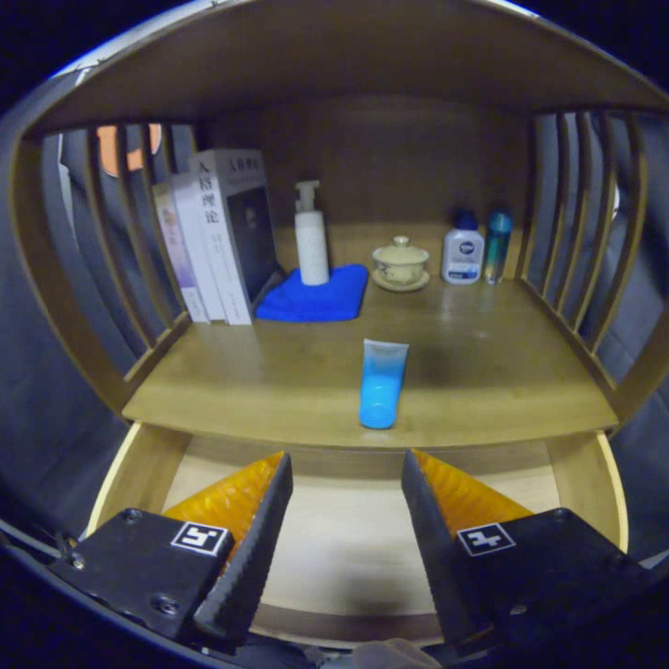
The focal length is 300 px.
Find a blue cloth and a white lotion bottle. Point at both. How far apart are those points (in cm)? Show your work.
Blue cloth: at (297, 303), depth ≈ 39.2 cm
White lotion bottle: at (310, 221), depth ≈ 39.7 cm
Gap in the image plane ≈ 14.0 cm
Depth gap = 39.7 − 39.2 = 0.5 cm
Straight-line distance = √(gap in the image plane² + depth gap²) = √(14.0² + 0.5²) = 14.0 cm
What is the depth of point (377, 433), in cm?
22.8
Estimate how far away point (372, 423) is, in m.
0.229
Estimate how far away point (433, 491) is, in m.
0.100
